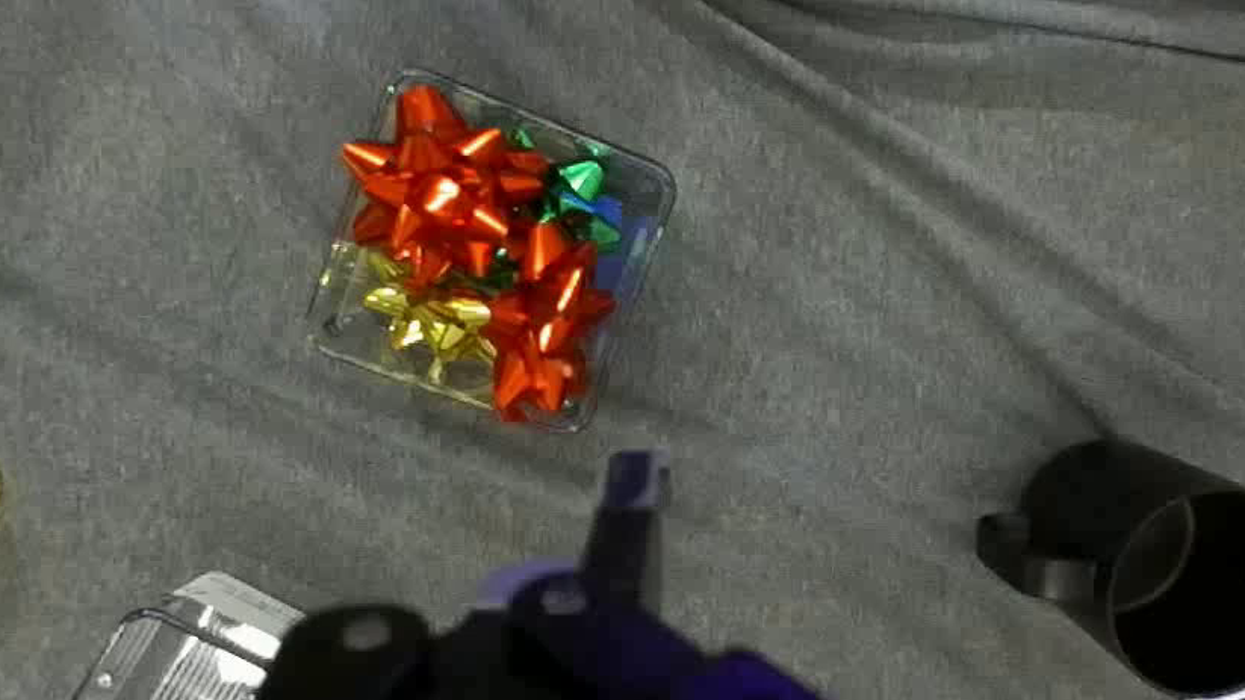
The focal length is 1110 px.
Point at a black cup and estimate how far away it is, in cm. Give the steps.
Position in the image: (1126, 537)
Endpoints: (1096, 638), (1212, 474)
Span in pixels = √((1212 − 1096)² + (638 − 474)²) = 201 px
Actual span ≈ 7.2 cm
Depth = focal length × actual span / span in pixels = 1110 × 7.2 / 201 = 39.8 cm
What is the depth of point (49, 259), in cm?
42.2
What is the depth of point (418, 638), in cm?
10.8
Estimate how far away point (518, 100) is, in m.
0.431
